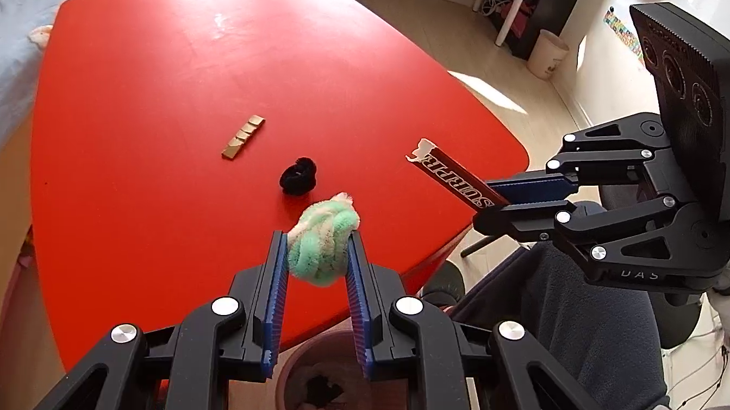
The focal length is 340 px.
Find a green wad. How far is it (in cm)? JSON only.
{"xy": [322, 248], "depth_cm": 11.0}
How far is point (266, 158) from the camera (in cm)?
30.1
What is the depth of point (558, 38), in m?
1.378
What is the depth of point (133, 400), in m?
0.050
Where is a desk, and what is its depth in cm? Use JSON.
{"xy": [160, 98], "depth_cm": 33.6}
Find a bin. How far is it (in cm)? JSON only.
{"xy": [340, 396], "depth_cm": 53.1}
